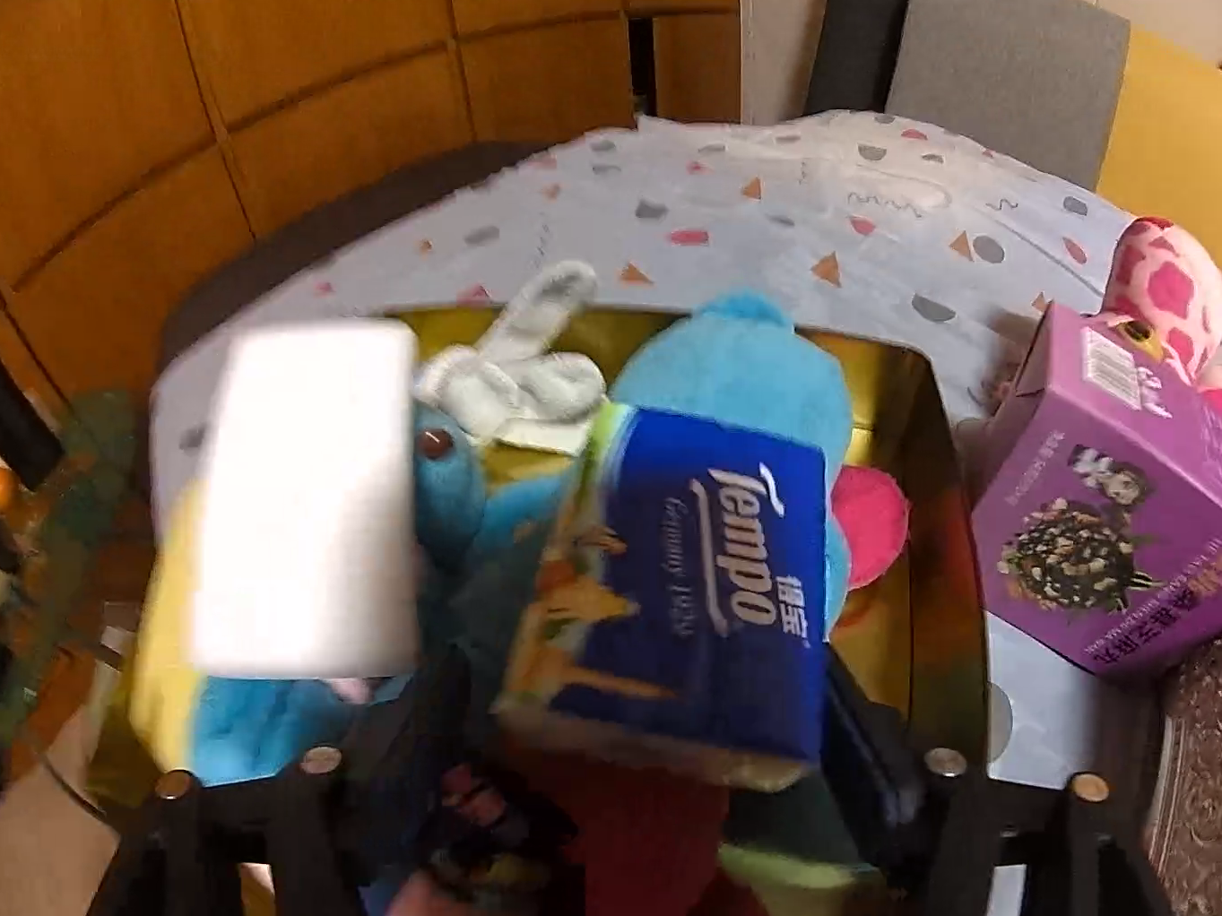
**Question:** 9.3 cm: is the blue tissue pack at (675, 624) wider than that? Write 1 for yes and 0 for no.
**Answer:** 0

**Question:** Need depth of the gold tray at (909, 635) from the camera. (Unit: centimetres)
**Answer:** Its depth is about 18.0 cm.

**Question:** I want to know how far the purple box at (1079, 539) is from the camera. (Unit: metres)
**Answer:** Depth: 0.131 m.

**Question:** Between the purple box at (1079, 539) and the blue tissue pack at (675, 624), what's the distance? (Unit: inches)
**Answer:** Around 5.6 in, point to point.

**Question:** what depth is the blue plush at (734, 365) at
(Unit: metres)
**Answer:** Maybe 0.172 m.

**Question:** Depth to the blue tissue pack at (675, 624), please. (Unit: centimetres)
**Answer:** The depth is 8.9 cm.

